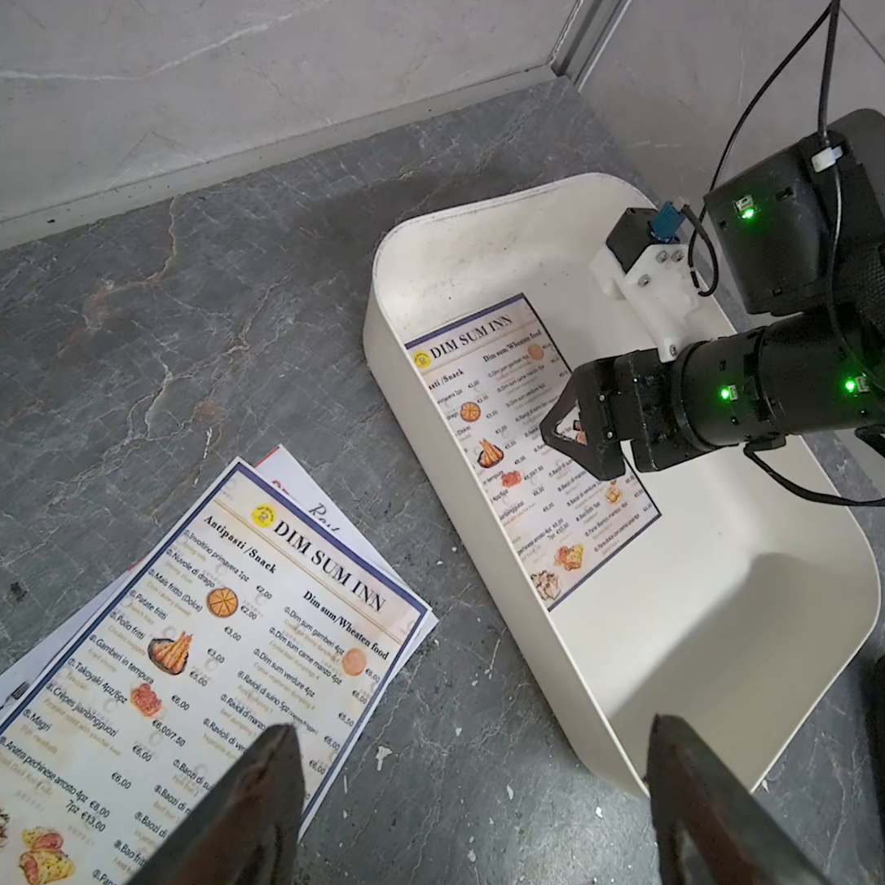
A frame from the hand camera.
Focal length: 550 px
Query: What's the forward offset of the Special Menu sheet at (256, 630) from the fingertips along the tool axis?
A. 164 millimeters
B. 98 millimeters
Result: A
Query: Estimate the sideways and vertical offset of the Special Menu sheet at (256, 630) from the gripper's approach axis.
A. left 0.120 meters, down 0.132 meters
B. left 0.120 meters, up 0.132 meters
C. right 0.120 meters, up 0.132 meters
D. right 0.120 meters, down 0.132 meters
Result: A
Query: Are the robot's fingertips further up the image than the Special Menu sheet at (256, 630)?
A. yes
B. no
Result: B
